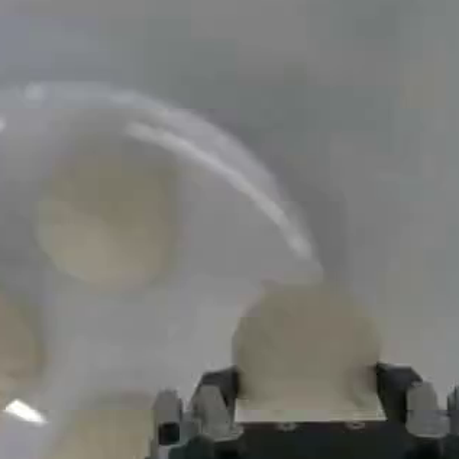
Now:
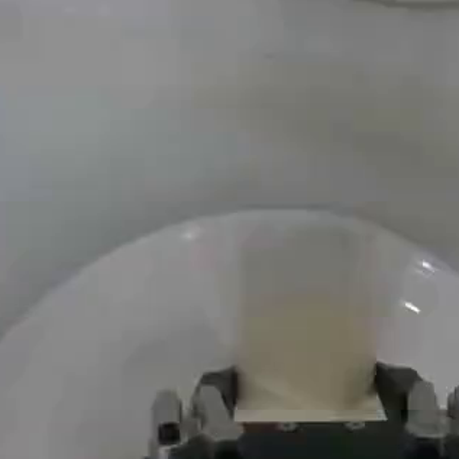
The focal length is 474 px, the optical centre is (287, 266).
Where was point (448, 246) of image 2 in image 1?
[248, 131]
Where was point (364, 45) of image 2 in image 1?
out of view
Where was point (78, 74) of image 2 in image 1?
out of view
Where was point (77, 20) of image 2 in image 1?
out of view
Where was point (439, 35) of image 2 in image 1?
out of view
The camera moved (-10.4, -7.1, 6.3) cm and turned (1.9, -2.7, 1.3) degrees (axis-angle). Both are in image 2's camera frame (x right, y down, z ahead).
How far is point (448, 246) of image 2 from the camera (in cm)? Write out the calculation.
Same point in image 1: (248, 131)
Lens distortion: small
Without the rotation = (248, 131) rotated by (-1.9, 2.7, -1.3) degrees = (268, 149)
Parallax in x = 268 - 448 = -180 px
Pixels from centre = 268 - 287 = -19 px
Depth = (focal length * move right - pixels from centre * move ahead) / parallax = (474 * (-10.4) - (-19) * 6.3) / (-180) = (-4929.6 - (-119.7)) / (-180) = -4809.9 / (-180) = 26.7 cm
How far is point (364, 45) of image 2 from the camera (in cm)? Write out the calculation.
Same point in image 1: out of view, so can't triangulate
Estimated depth ~ 25.8 cm
